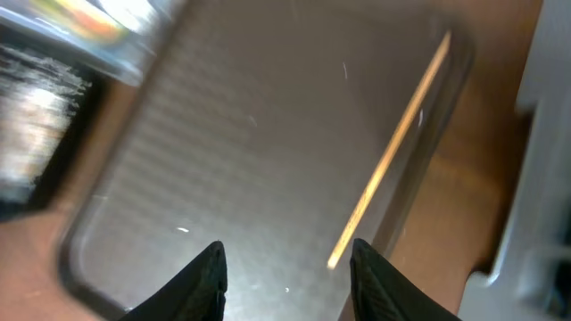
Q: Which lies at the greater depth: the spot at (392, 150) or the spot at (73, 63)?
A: spot at (73, 63)
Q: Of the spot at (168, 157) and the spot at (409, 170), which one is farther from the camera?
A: spot at (168, 157)
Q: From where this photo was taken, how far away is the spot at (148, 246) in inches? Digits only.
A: 12
